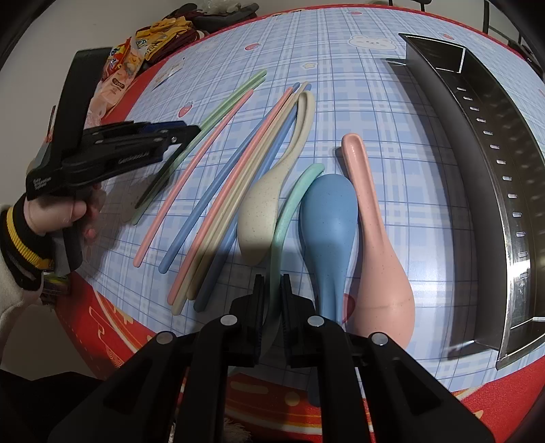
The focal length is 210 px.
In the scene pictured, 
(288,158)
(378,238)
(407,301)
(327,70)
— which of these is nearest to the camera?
(407,301)

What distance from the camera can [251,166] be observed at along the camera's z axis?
16.2 cm

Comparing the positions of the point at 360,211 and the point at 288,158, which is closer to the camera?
the point at 360,211

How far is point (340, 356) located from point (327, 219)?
0.246ft

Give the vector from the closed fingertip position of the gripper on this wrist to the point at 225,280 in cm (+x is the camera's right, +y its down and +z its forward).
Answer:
(-3.4, 0.2, 1.6)

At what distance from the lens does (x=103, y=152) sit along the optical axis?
0.334ft

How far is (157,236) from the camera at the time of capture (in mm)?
185

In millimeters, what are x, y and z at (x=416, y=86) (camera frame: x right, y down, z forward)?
(143, -138, 134)

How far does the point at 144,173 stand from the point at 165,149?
0.12 metres

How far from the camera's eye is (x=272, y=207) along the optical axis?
0.412ft

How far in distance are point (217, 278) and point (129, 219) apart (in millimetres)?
154

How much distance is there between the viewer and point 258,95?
0.20 m

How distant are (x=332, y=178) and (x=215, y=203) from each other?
0.09 meters

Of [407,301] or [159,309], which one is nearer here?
[407,301]

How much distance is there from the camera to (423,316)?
9.3 cm

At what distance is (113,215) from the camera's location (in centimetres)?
23.4

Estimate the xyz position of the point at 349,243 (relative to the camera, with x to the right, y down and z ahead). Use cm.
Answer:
(4.5, 1.0, 11.6)

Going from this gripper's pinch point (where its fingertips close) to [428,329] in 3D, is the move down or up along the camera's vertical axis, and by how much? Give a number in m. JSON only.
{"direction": "down", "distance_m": 0.026}

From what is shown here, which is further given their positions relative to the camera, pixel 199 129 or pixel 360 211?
pixel 199 129

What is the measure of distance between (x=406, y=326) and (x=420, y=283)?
31mm

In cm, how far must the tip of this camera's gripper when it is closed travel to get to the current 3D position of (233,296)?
3.2

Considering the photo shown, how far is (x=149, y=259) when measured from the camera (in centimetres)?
18.1

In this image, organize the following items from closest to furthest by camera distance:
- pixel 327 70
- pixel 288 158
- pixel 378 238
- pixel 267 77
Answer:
pixel 378 238, pixel 288 158, pixel 327 70, pixel 267 77

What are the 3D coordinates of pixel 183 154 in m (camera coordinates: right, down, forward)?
(-0.095, -0.078, 0.204)

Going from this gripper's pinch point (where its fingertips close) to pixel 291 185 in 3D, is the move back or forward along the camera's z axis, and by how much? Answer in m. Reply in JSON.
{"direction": "forward", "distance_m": 0.020}

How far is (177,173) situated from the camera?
200 mm
